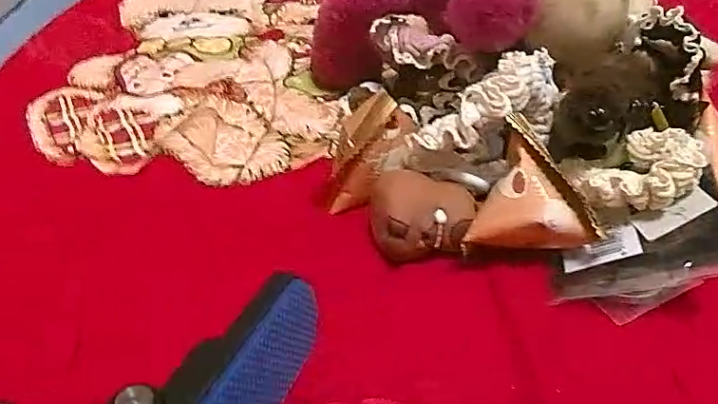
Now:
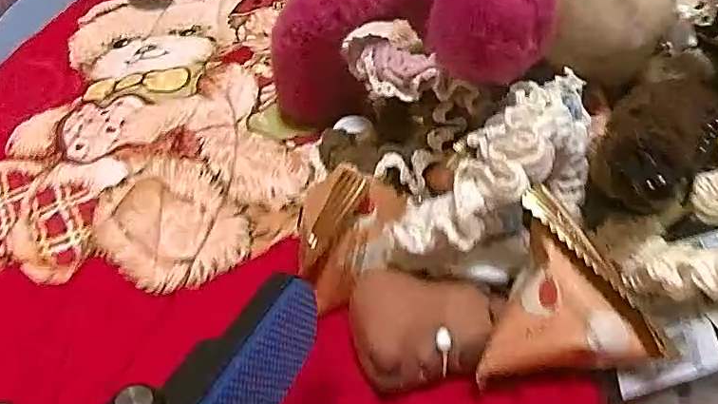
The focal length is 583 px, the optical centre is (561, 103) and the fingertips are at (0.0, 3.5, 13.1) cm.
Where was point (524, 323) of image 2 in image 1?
[500, 203]
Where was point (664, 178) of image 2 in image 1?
[604, 111]
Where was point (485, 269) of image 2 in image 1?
[473, 177]
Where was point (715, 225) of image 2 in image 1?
[642, 162]
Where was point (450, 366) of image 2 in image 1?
[443, 239]
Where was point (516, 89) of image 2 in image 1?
[506, 54]
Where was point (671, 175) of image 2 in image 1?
[610, 113]
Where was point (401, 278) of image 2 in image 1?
[412, 175]
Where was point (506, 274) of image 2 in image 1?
[488, 183]
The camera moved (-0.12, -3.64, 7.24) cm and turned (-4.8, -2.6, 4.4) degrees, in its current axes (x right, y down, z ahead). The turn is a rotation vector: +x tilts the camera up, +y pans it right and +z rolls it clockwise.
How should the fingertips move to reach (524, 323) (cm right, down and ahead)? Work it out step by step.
In image 1: (500, 203)
Lens distortion: small
With the camera's turn undone = (500, 203) rotated by (4.8, 2.6, -4.4) degrees = (533, 156)
Parallax in y = 156 - 323 = -167 px
Pixels from centre = 156 - 103 = 53 px
Depth = (focal length * move down - pixels from centre * move ahead) / parallax = (583 * (-3.64) - 53 * 7.24) / (-167) = (-2122.12 - 383.72) / (-167) = -2505.84 / (-167) = 15.0 cm
Right of the camera: about -1.0 cm
Down from the camera: about 6.0 cm
From the fingertips = (right, down, depth) - fingertips = (-1.0, 6.0, 15.0) - (0.0, 3.5, 13.1) = (-1.0, 2.5, 1.9) cm
Between the fingers? no
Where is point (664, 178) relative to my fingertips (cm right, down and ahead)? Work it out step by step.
In image 1: (604, 111)
Lens distortion: small
With the camera's turn undone = (604, 111) rotated by (4.8, 2.6, -4.4) degrees = (629, 58)
Parallax in y = 58 - 178 = -120 px
Pixels from centre = 58 - 103 = -45 px
Depth = (focal length * move down - pixels from centre * move ahead) / parallax = (583 * (-3.64) - (-45) * 7.24) / (-120) = (-2122.12 - (-325.8)) / (-120) = -1796.32 / (-120) = 15.0 cm
Right of the camera = (x - centre x) * depth / focal length = (664 - 561) * 15.0 / 583 = 2.7 cm
Down from the camera = (y - centre y) * depth / focal length = (178 - 103) * 15.0 / 583 = 1.9 cm
From the fingertips = (right, down, depth) - fingertips = (2.7, 1.9, 15.0) - (0.0, 3.5, 13.1) = (2.7, -1.6, 1.9) cm
Between the fingers? no
